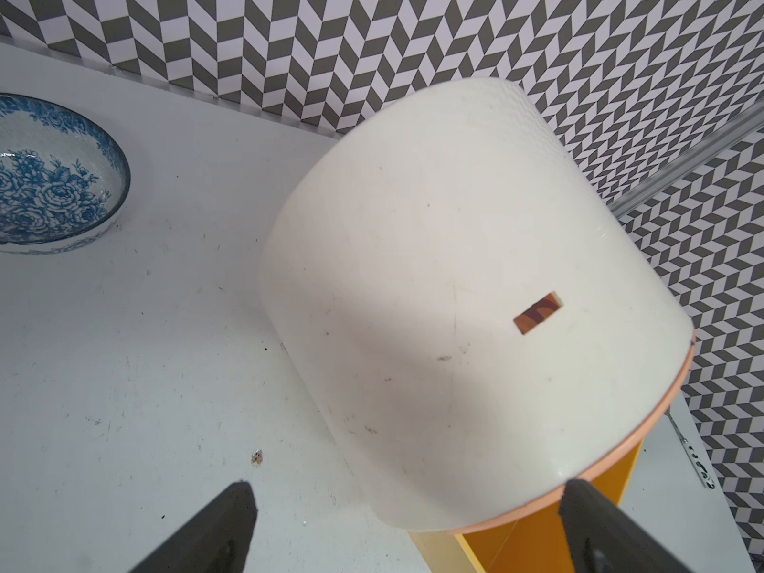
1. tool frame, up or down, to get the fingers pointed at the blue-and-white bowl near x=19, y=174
up
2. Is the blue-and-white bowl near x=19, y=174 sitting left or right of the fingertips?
left
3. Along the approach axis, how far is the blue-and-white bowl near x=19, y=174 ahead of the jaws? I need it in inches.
8.3
